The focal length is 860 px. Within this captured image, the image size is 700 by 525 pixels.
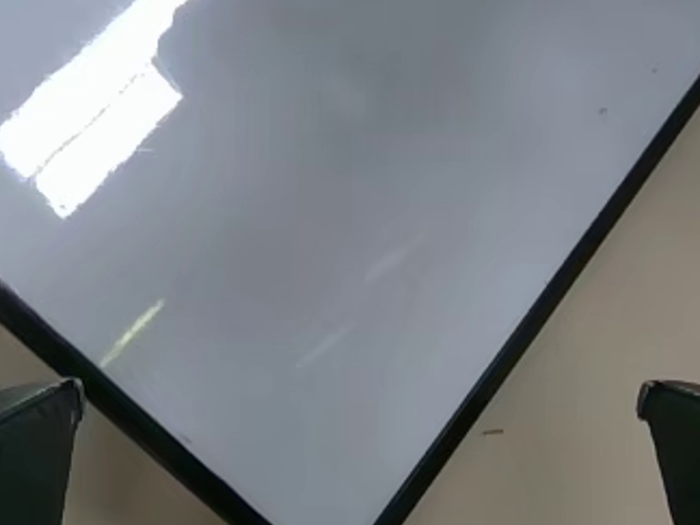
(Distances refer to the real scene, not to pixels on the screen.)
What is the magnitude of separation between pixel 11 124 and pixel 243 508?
0.065 meters

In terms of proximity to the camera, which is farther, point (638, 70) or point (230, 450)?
point (638, 70)

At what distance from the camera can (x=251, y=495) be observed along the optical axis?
0.411 ft

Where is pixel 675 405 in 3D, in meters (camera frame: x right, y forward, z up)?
(0.038, 0.100, -0.017)

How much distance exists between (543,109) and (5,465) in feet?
0.383

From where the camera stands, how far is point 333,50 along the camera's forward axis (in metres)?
0.143

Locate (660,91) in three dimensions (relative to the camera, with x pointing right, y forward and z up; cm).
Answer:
(6.0, 17.2, 3.3)

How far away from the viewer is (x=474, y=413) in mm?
144

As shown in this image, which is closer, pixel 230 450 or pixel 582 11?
pixel 230 450

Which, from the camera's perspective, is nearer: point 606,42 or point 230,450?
point 230,450

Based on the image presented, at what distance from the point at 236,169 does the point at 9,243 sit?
0.036m

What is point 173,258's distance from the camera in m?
0.126

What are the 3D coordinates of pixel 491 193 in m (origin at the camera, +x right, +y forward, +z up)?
(0.024, 0.151, 0.012)

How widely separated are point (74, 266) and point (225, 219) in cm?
2.4

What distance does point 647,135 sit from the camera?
16.9cm

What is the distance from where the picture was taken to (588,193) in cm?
16.1

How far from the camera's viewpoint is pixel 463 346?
0.144 meters

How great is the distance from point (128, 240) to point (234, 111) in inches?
1.05

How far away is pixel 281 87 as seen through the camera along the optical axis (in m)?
0.138

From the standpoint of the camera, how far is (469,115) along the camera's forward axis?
15.2 centimetres

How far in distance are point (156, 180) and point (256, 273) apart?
2.0 cm
